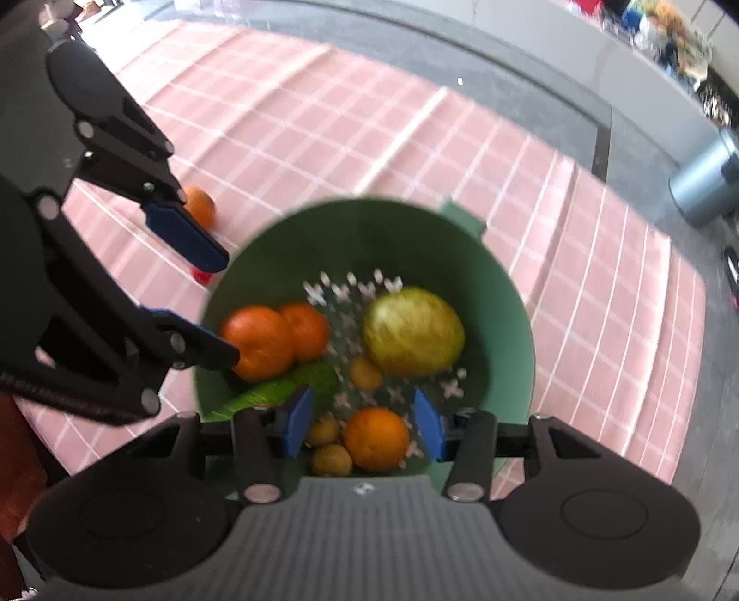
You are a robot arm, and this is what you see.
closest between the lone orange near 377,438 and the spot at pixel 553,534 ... the spot at pixel 553,534
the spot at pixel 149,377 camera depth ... 9.7 centimetres
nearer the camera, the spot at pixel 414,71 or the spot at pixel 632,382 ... the spot at pixel 632,382
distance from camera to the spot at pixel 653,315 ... 27.9 centimetres
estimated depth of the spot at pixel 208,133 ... 31.1 centimetres
